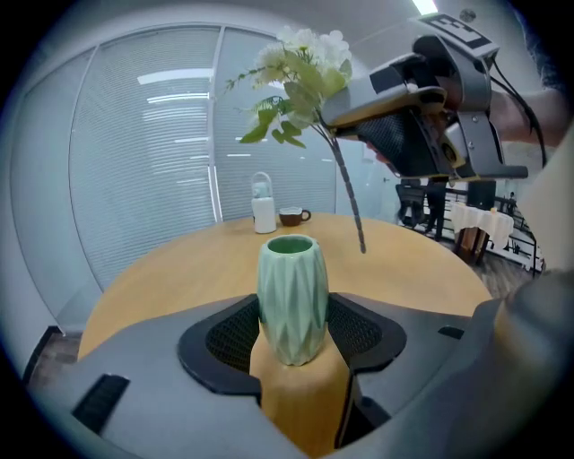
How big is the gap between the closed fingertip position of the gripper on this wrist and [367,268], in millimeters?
204

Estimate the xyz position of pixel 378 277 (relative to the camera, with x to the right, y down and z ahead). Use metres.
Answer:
(0.161, 0.090, 0.217)

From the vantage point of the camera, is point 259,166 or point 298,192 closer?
point 259,166

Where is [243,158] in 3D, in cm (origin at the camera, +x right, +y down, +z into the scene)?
(-30.2, -45.7, 79.3)

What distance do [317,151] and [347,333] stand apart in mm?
1252

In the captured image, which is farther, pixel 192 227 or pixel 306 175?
pixel 306 175

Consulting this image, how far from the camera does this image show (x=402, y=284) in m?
0.186

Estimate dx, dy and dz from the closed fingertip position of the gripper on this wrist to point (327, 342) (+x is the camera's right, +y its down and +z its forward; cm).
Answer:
(3.4, 7.3, 1.2)

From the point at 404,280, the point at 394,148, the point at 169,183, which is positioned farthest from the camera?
the point at 169,183

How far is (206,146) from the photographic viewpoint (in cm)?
66.3

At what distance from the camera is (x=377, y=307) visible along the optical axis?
0.062m

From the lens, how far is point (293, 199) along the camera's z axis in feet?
3.486

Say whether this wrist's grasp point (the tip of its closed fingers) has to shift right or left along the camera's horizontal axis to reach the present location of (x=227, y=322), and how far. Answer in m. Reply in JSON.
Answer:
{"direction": "left", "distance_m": 0.040}

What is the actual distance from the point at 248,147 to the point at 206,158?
0.276 m

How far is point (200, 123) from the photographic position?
600 millimetres

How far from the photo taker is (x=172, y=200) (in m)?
0.637

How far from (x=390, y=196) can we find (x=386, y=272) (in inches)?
98.81

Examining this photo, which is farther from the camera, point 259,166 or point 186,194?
point 259,166

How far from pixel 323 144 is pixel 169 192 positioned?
48.29 inches

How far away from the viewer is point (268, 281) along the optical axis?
0.070m

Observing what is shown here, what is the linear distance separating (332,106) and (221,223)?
73.8cm

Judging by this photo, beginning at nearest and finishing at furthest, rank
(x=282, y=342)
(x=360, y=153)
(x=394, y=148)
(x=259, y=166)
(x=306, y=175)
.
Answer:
(x=282, y=342) → (x=394, y=148) → (x=259, y=166) → (x=306, y=175) → (x=360, y=153)

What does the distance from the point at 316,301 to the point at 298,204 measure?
1.050 metres

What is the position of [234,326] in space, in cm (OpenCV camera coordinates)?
(-3.0, 5.4, 6.1)

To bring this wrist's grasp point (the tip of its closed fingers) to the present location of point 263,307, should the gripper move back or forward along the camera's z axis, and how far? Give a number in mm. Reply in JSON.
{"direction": "back", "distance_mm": 33}

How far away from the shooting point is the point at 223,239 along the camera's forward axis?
45.3 cm

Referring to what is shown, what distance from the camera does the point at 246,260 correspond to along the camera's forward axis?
311 millimetres
